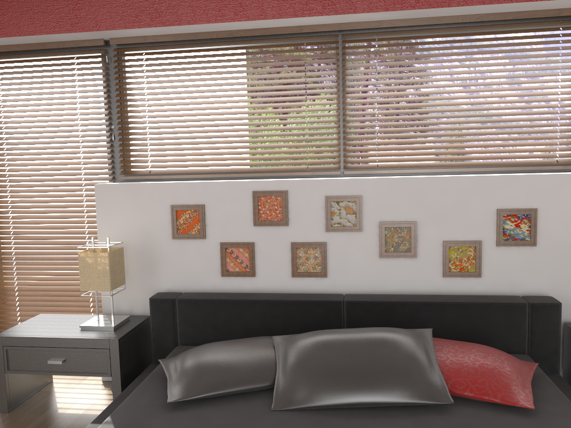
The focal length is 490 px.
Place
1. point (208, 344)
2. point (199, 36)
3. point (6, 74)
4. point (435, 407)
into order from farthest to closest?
1. point (6, 74)
2. point (199, 36)
3. point (208, 344)
4. point (435, 407)

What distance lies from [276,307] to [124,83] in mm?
1709

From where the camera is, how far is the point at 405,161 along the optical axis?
292 centimetres

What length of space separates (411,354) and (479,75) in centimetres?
174

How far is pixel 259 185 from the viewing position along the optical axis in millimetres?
2784

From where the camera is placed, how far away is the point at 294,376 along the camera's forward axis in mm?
2036

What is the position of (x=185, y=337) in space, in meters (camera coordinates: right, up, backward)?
(-0.55, -0.68, -2.74)

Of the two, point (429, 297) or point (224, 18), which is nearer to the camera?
point (429, 297)

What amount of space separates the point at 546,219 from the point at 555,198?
0.39 ft

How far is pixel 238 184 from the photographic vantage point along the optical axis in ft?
9.19

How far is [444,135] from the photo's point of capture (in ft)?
9.46

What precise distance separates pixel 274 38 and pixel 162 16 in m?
0.66

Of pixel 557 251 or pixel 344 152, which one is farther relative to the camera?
pixel 344 152

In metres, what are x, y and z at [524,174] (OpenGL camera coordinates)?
(1.29, 0.21, -2.66)

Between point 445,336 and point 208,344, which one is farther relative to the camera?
point 445,336

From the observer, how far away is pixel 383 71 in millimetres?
2890

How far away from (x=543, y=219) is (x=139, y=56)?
2.57 m

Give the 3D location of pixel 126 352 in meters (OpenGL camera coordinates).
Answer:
(-0.84, -0.73, -2.60)

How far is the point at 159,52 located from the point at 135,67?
0.18 metres

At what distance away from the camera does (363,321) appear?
8.50ft

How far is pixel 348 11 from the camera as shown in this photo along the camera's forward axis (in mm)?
2722

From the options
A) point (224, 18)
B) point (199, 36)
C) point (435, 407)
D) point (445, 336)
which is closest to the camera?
point (435, 407)

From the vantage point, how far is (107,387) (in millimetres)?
2924
